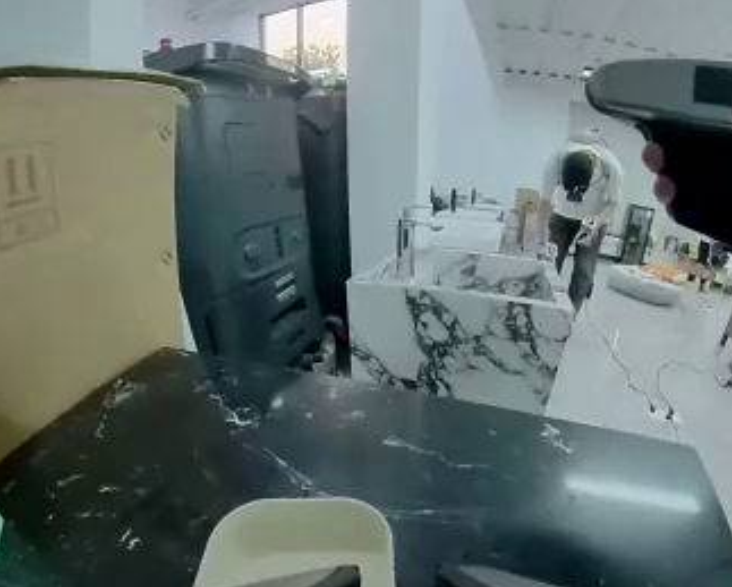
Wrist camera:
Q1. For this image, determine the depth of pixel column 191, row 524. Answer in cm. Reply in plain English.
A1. The range from the camera to pixel column 191, row 524 is 14.6 centimeters.

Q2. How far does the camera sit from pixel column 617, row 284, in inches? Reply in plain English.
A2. Pixel column 617, row 284 has a depth from the camera of 129.3 inches.

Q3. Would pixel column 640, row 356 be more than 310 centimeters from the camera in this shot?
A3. no

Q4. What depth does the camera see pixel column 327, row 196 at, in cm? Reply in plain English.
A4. The depth of pixel column 327, row 196 is 130.5 centimeters.

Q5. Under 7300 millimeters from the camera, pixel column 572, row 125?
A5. yes

